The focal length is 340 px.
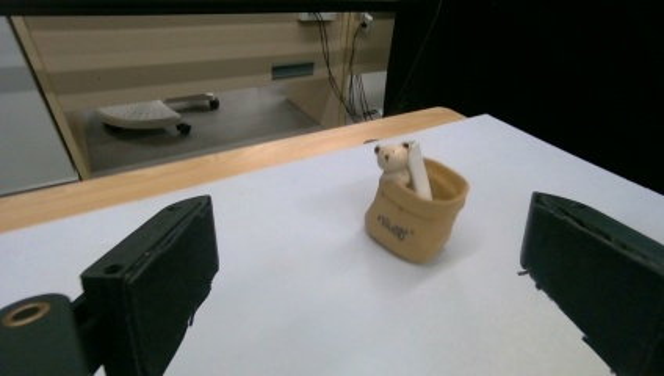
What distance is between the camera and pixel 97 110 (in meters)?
1.652

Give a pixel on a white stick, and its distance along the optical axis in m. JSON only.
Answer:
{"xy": [418, 171], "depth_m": 0.316}

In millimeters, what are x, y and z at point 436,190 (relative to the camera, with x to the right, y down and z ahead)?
(103, 3, 333)

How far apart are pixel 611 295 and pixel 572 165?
548 mm

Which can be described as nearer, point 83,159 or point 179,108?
point 83,159

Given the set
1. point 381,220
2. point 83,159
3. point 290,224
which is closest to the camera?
point 381,220

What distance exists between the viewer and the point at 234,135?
1752 millimetres

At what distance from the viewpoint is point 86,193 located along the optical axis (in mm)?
391

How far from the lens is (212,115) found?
192.3 centimetres

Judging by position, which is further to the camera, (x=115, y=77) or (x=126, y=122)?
(x=126, y=122)

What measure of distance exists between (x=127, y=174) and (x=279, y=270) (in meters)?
0.263

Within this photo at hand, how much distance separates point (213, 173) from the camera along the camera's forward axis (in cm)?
44.7

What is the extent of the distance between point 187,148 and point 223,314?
4.946 feet

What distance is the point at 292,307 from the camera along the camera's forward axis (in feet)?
0.894

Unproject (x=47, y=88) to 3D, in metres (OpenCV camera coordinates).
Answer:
(-0.922, -0.322, 1.094)

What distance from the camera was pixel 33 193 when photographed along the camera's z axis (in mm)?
384

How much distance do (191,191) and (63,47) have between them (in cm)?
107.1

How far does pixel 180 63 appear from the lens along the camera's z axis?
4.161ft
